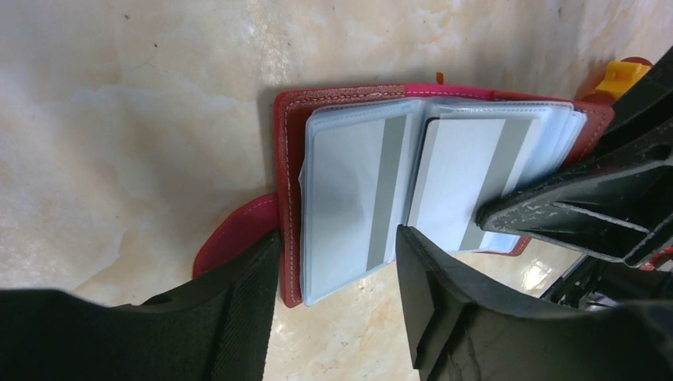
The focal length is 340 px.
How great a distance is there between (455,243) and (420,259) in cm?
9.4

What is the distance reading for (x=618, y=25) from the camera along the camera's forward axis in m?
0.25

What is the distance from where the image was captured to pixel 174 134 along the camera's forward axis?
11.5cm

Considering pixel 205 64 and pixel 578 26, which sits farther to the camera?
pixel 578 26

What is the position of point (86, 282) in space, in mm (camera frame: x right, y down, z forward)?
(-88, 32, 116)

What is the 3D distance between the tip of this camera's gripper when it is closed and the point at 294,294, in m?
0.04

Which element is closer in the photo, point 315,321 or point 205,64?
point 205,64

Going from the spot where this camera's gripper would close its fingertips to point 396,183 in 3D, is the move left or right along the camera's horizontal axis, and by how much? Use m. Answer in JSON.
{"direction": "right", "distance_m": 0.026}

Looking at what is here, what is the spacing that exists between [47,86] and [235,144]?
0.180 ft

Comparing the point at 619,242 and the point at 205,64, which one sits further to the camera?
the point at 619,242

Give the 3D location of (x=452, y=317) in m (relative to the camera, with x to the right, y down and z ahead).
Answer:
(0.026, 0.030, 0.080)

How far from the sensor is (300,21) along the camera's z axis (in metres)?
0.12

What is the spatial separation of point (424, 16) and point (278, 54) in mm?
72

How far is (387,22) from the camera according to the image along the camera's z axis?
0.471 ft

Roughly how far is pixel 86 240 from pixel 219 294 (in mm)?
66

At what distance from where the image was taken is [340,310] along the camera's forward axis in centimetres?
19.8

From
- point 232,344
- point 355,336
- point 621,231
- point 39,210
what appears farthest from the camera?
point 355,336

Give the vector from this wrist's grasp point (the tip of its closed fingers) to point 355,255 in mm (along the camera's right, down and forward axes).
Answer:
(7, 14, 26)

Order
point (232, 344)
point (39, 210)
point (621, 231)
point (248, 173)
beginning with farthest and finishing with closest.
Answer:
1. point (621, 231)
2. point (248, 173)
3. point (39, 210)
4. point (232, 344)

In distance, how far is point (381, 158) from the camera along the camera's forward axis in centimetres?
15.4

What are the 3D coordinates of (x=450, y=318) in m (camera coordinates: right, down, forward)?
(0.026, 0.030, 0.081)

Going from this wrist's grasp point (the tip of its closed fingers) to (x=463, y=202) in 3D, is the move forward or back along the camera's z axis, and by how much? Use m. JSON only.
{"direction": "forward", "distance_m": 0.031}

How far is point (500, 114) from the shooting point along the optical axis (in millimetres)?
150

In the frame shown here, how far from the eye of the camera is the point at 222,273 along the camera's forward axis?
0.09 metres

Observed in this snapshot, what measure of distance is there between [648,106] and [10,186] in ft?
0.82

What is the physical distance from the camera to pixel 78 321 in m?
0.04

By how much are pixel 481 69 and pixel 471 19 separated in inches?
1.12
